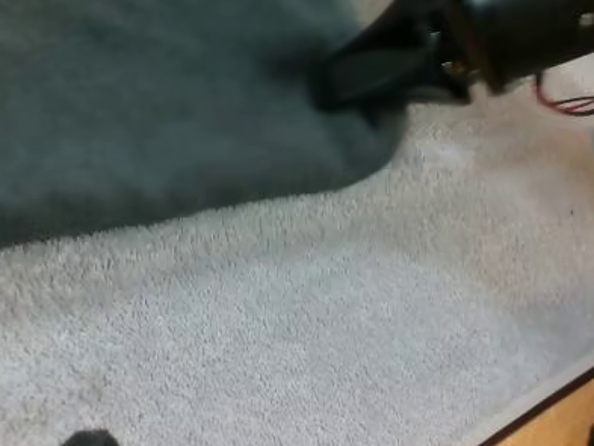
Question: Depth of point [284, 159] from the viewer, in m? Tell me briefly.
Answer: The depth of point [284, 159] is 0.447 m.

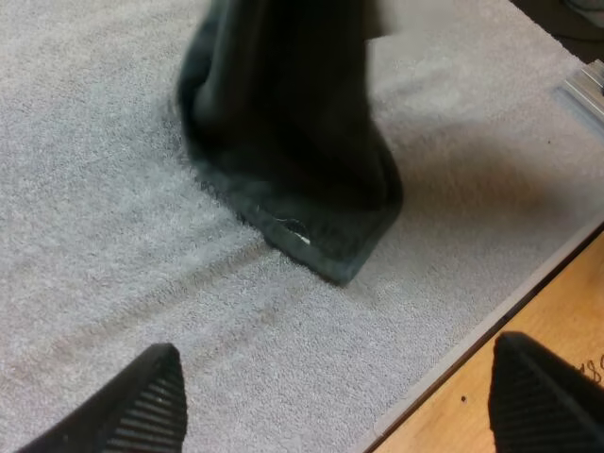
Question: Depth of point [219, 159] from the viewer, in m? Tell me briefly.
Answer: The depth of point [219, 159] is 0.415 m.

